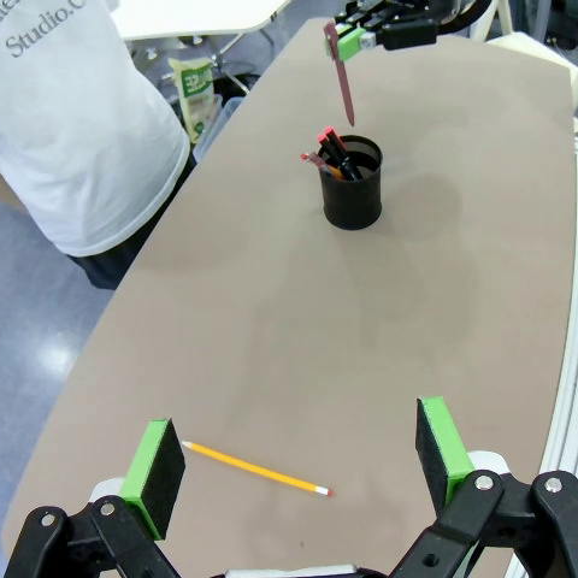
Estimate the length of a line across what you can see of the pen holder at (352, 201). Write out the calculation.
Real size ≈ 7.3 cm
Opposite edges: (321, 181), (379, 183)
Size in pixels = √((379 − 321)² + (183 − 181)²) = 58 px
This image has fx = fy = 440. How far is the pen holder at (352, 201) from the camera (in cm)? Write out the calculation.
Distance from the camera = focal length × real size ÷ size in pixels = 440 × 7.3 ÷ 58 = 55.4 cm
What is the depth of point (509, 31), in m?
1.146
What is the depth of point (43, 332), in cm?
176.0
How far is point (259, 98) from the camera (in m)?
0.761
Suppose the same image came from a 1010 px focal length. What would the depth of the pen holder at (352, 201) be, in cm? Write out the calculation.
Distance from the camera = focal length × real size ÷ size in pixels = 1010 × 7.3 ÷ 58 = 127.1 cm
